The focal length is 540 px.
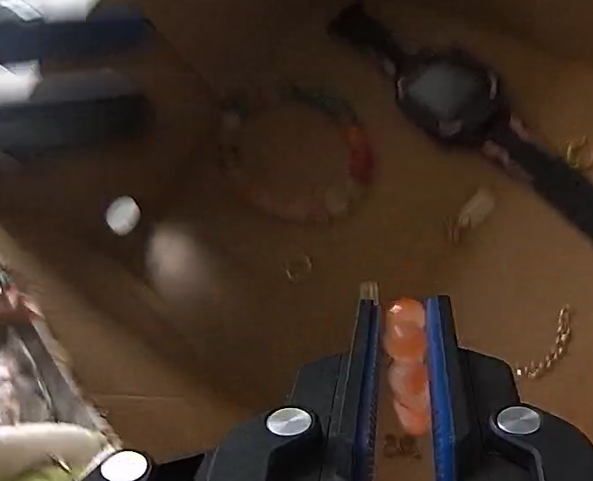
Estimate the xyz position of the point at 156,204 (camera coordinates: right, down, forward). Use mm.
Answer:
(-75, -18, 279)

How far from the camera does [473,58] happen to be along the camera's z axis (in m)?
0.215

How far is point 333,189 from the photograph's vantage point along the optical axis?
23.4cm

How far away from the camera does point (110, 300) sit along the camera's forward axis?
0.714ft

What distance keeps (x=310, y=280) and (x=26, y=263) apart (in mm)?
116

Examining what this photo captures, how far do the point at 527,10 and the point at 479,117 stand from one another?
0.156 feet

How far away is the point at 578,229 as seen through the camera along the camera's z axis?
0.181 m

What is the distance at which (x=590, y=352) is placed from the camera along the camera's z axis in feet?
0.552

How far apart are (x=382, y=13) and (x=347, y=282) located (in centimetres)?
13.1

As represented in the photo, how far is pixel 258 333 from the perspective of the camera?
23.1 cm

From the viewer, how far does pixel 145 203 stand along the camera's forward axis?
0.276 metres

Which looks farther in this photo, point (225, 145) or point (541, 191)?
point (225, 145)

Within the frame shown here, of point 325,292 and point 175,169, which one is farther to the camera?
point 175,169

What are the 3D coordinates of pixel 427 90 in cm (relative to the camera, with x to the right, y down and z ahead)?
(5.4, -6.2, 21.3)

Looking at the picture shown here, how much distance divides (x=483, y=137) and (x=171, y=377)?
152mm

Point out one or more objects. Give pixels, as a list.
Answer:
- beaded bracelet [307,162]
- gold chain [549,359]

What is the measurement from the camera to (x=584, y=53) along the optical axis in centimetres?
17.8

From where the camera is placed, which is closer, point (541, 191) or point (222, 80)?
point (541, 191)
